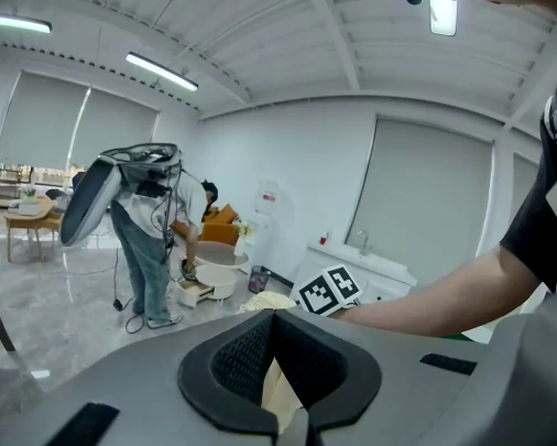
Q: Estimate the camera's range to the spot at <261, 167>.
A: About 2.61 m.
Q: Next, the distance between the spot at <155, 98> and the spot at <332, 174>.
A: About 4.13 m.
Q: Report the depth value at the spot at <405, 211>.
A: About 1.65 m.
